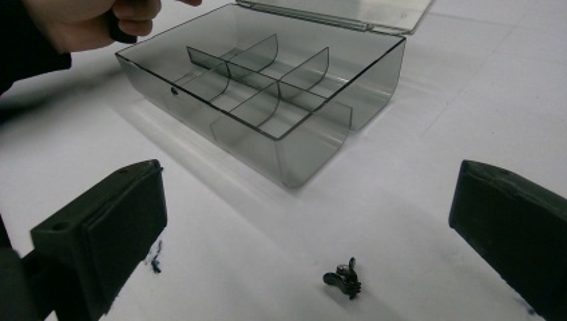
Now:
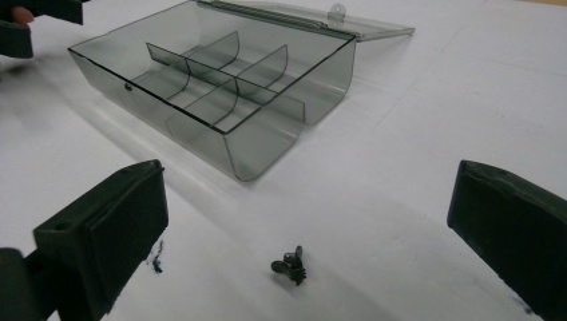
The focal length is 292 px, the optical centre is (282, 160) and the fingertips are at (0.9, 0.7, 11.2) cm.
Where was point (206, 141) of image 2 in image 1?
[254, 146]
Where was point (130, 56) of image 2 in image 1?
[171, 60]
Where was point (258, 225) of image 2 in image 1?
[306, 234]
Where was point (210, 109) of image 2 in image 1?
[252, 112]
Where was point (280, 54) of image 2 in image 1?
[321, 56]
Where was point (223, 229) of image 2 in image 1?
[270, 236]
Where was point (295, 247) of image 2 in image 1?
[347, 258]
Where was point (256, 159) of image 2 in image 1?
[301, 166]
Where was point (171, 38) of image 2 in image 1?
[210, 41]
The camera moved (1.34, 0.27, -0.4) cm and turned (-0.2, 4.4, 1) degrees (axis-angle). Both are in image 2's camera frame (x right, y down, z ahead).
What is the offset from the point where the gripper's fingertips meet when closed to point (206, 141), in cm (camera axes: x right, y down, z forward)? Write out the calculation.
Same point in image 1: (254, 146)
Lens distortion: small
Without the rotation = (254, 146) rotated by (0.2, -4.4, -1) degrees = (231, 146)
Shift in x = 231 - 206 = 25 px
Pixels from centre = 231 - 282 = -51 px
Depth = (focal length * move right - pixels from centre * move ahead) / shift = (292 * 1.34 - (-51) * (-0.4)) / 25 = (391.28 - 20.4) / 25 = 370.88 / 25 = 14.8 cm
Right of the camera = (x - centre x) * depth / focal length = (206 - 282) * 14.8 / 292 = -3.9 cm
Down from the camera = (y - centre y) * depth / focal length = (141 - 160) * 14.8 / 292 = -1.0 cm
From the fingertips = (right, down, depth) - fingertips = (-3.9, -1.0, 14.8) - (0.9, 0.7, 11.2) = (-4.8, -1.7, 3.6) cm
Between the fingers? no
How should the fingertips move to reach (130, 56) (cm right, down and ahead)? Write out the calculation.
Same point in image 1: (171, 60)
Lens distortion: small
Without the rotation = (171, 60) rotated by (0.2, -4.4, -1) degrees = (143, 58)
Shift in x = 143 - 130 = 13 px
Pixels from centre = 143 - 282 = -139 px
Depth = (focal length * move right - pixels from centre * move ahead) / shift = (292 * 1.34 - (-139) * (-0.4)) / 13 = (391.28 - 55.6) / 13 = 335.68 / 13 = 25.8 cm
Right of the camera: about -13.6 cm
Down from the camera: about -9.2 cm
From the fingertips = (right, down, depth) - fingertips = (-13.6, -9.2, 25.8) - (0.9, 0.7, 11.2) = (-14.5, -9.9, 14.6) cm
Between the fingers? no
